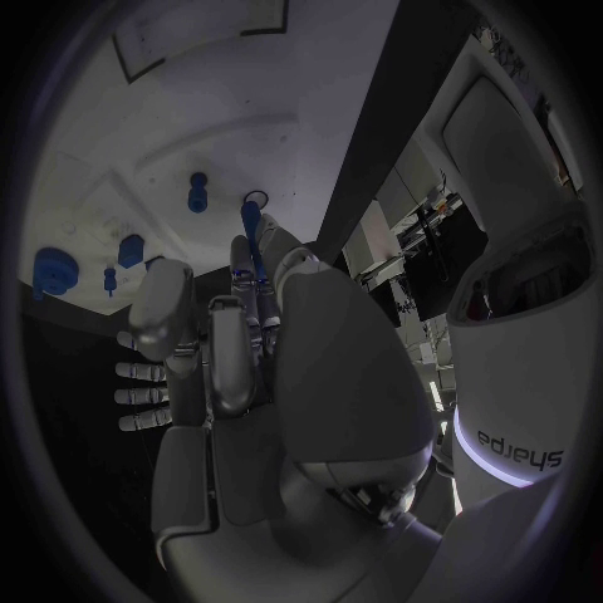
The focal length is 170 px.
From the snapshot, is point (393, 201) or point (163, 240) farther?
point (393, 201)

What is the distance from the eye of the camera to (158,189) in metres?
0.086

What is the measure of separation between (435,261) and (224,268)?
1.134 meters

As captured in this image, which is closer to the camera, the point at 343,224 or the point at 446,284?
the point at 343,224

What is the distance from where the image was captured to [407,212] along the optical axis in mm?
831

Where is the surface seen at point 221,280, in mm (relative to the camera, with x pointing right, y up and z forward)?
(-122, 26, 259)

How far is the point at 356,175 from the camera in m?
0.157

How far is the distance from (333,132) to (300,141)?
1.07 inches

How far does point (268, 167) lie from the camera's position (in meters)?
0.112

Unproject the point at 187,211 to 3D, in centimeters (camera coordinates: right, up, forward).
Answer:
(-9.0, 5.9, 11.7)

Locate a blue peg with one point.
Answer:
(251, 243)

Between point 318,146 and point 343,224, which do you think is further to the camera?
point 343,224

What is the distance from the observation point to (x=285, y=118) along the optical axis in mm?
84

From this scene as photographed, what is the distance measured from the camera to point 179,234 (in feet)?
0.435

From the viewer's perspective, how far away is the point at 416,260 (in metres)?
0.980

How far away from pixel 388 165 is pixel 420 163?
0.942 m

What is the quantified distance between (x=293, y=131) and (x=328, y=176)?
6.4 centimetres

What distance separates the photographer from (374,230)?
1347 mm
